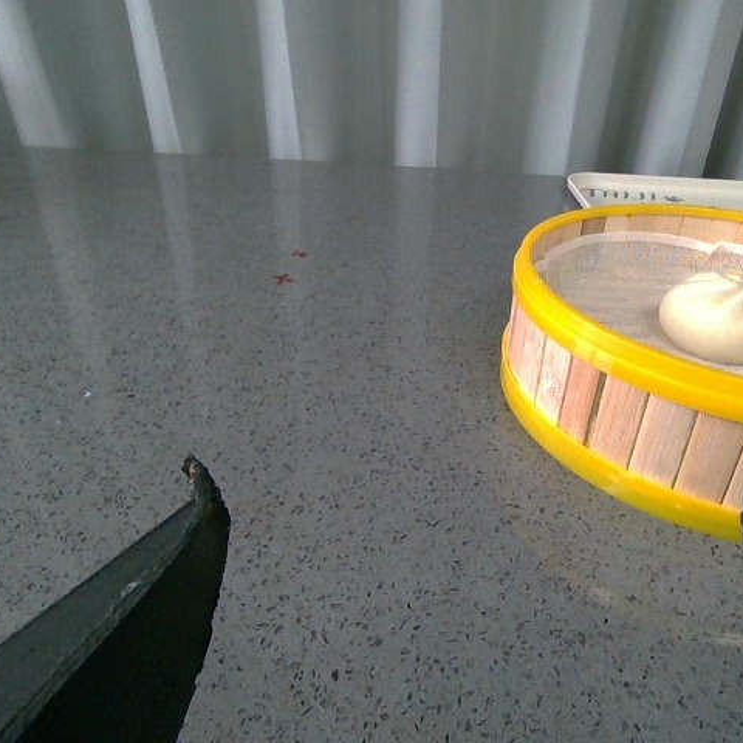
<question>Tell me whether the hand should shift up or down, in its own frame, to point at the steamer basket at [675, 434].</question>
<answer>down</answer>
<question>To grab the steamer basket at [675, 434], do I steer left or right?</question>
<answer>right</answer>
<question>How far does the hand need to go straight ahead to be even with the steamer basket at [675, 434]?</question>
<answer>0.106 meters</answer>
